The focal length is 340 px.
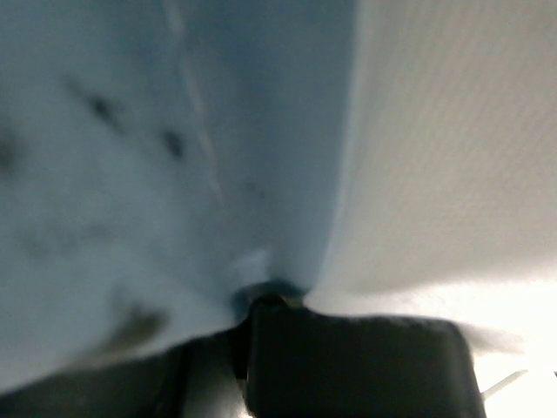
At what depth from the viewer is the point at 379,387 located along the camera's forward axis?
30 mm
